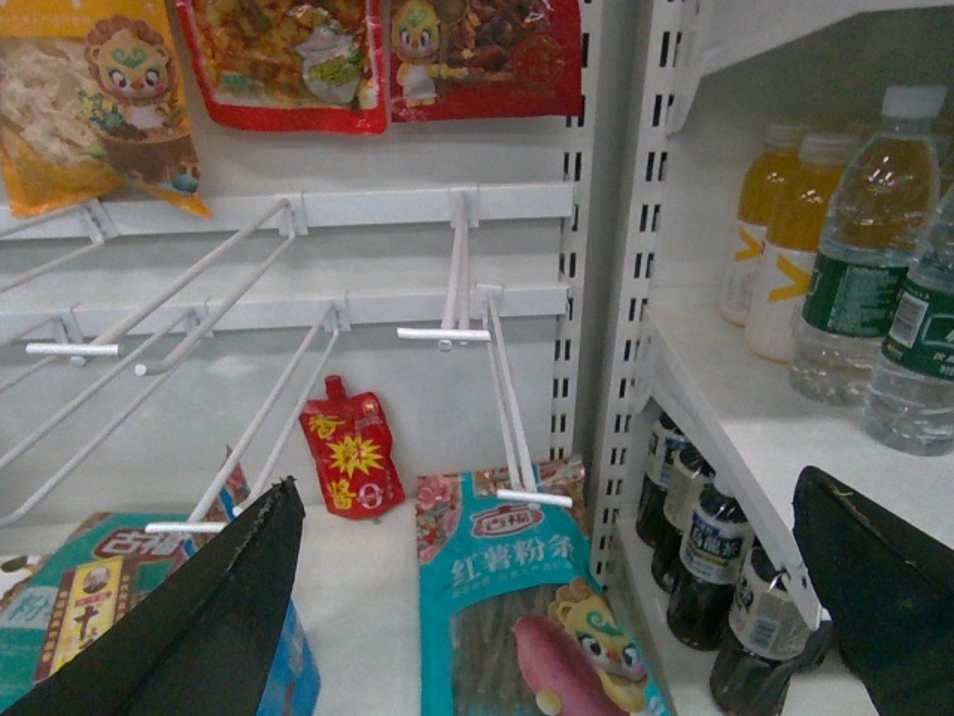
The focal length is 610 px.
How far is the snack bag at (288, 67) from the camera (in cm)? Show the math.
Actual size ≈ 14.1 cm
Opposite edges: (194, 67), (382, 67)
Size in pixels = 382 - 194 = 188 px
Depth = focal length × actual size / size in pixels = 610 × 14.1 / 188 = 45.8 cm
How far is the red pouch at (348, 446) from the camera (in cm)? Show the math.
Actual size ≈ 9.0 cm
Opposite edges: (314, 457), (391, 434)
Size in pixels = √((391 - 314)² + (457 - 434)²) = 80 px
Depth = focal length × actual size / size in pixels = 610 × 9.0 / 80 = 68.6 cm
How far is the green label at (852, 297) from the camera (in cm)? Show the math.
Actual size ≈ 5.1 cm
Opposite edges: (846, 336), (858, 265)
Size in pixels = √((858 - 846)² + (336 - 265)²) = 72 px
Depth = focal length × actual size / size in pixels = 610 × 5.1 / 72 = 43.2 cm
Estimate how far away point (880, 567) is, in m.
0.082
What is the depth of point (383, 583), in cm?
61.7
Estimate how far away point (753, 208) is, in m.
0.524
